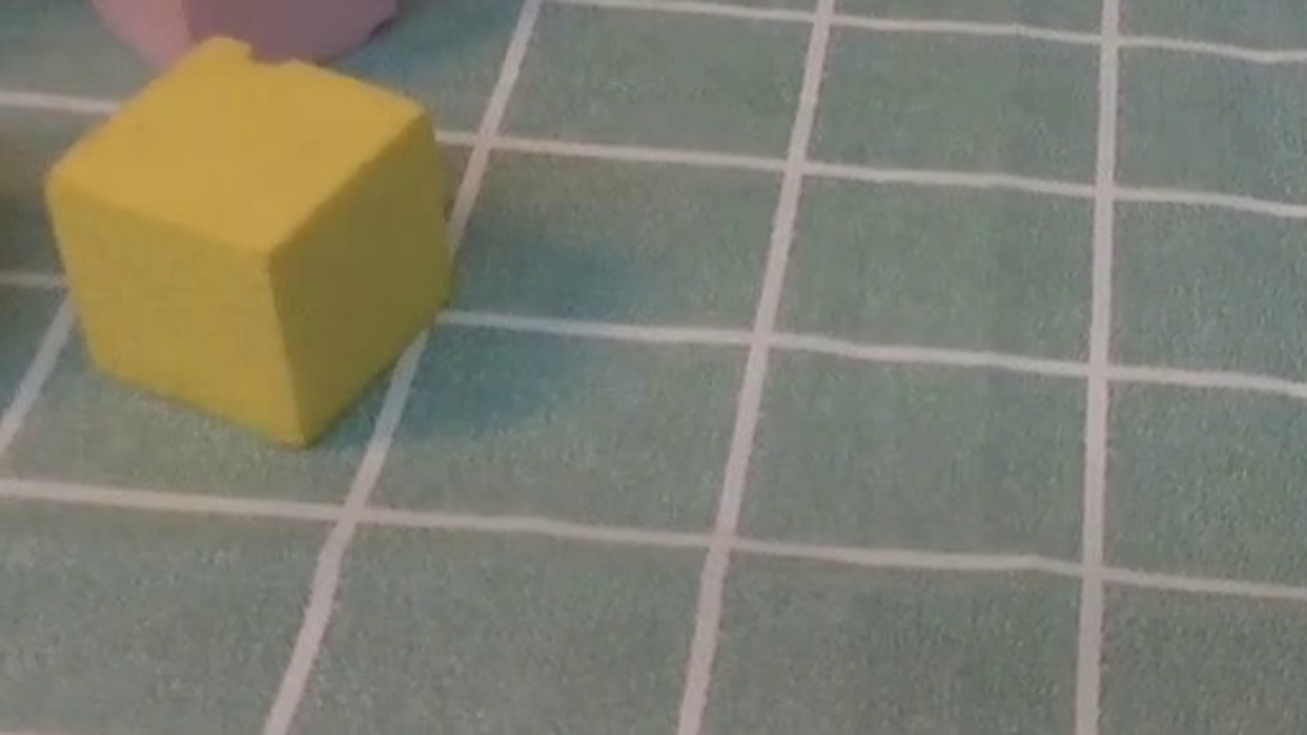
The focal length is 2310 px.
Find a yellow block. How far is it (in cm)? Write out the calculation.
Position in the image: (243, 197)
Endpoints: (59, 160), (440, 308)
Size in pixels = √((440 − 59)² + (308 − 160)²) = 409 px
Physical size ≈ 5.4 cm
Distance from the camera = focal length × physical size ÷ size in pixels = 2310 × 5.4 ÷ 409 = 30.5 cm
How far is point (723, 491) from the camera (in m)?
0.306
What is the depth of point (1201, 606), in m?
0.296
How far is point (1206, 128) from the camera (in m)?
0.368
